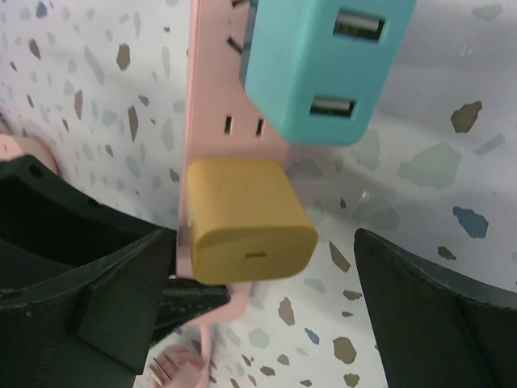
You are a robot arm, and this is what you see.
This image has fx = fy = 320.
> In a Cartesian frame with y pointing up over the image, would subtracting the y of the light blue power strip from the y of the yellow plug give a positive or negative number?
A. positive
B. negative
B
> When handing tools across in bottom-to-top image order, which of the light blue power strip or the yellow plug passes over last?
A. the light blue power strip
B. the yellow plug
A
